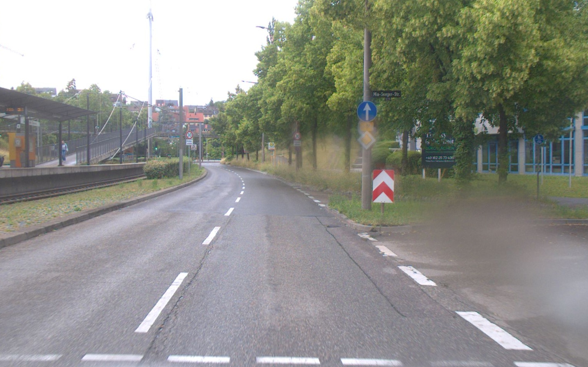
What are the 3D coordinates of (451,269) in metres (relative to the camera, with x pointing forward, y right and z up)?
(9.76, 2.46, -1.28)

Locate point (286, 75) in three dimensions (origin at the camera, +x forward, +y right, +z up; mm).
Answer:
(37758, -456, 6309)

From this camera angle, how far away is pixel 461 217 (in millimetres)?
16440

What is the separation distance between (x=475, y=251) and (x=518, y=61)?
179 inches

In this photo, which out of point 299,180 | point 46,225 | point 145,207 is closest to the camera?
point 46,225

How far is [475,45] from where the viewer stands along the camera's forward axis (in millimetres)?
14462

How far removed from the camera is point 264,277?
874 cm

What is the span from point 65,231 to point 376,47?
950cm

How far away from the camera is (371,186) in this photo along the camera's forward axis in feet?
48.8

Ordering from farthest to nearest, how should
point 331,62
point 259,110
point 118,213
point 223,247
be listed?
point 259,110 → point 331,62 → point 118,213 → point 223,247

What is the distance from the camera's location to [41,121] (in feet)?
120

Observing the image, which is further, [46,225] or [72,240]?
[46,225]

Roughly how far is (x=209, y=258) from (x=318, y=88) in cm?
2746

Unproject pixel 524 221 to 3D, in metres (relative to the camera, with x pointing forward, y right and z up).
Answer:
(16.35, 6.02, -0.93)

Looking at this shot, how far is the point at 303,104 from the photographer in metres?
36.7

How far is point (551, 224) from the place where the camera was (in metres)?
16.5

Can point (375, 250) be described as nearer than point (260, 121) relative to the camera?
Yes

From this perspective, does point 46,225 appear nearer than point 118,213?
Yes

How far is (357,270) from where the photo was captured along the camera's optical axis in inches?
375

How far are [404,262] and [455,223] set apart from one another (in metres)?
5.35

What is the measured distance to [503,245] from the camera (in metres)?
12.7

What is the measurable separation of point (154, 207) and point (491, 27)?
12059 millimetres

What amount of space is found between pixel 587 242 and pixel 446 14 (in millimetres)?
5987
